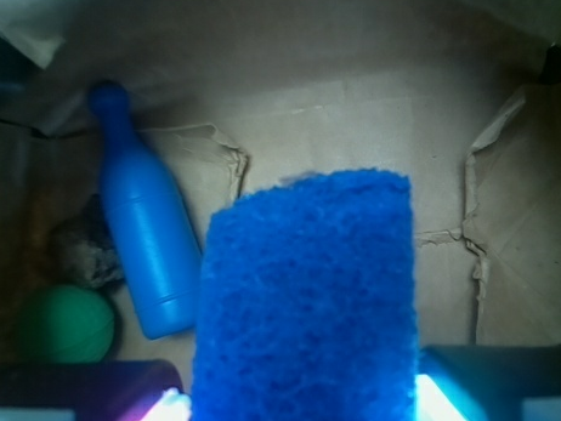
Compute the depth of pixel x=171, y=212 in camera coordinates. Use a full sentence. The z-distance from the camera to pixel x=171, y=212 is 16.1 centimeters.
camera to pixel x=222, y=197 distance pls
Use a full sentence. The camera depth at pixel x=222, y=197 is 18.1 centimeters.
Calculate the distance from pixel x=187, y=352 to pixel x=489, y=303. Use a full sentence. The segment joining pixel x=187, y=352 and pixel x=489, y=303 has a length of 13.6 centimeters.
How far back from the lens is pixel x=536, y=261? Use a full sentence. Pixel x=536, y=261 sits 17.0 centimeters from the camera.
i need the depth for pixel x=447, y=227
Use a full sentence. In this image, the depth of pixel x=447, y=227 is roughly 17.4 centimeters.
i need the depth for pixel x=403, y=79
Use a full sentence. Seen from the camera, pixel x=403, y=79 lies at a depth of 18.1 centimeters.
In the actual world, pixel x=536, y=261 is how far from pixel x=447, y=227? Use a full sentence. The distance of pixel x=536, y=261 from pixel x=447, y=227 is about 4.2 centimeters.
